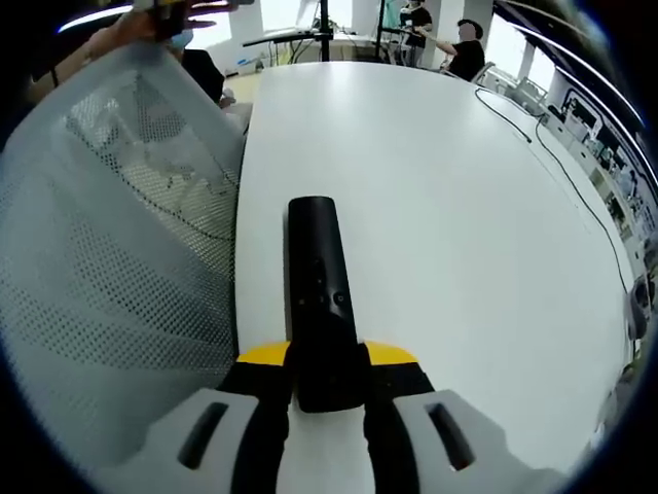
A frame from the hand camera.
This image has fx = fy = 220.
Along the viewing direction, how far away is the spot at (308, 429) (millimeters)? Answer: Measured from the camera, the spot at (308, 429) is 97 millimeters away.
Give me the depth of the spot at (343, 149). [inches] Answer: Measured from the camera, the spot at (343, 149) is 9 inches away.
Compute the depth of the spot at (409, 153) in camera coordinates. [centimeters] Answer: The spot at (409, 153) appears at a camera distance of 23 centimeters.
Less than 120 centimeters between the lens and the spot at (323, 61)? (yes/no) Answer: yes
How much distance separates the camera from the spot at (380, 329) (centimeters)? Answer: The depth of the spot at (380, 329) is 13 centimeters.
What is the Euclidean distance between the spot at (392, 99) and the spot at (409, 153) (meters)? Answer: The vector from the spot at (392, 99) to the spot at (409, 153) has a length of 0.19 meters.
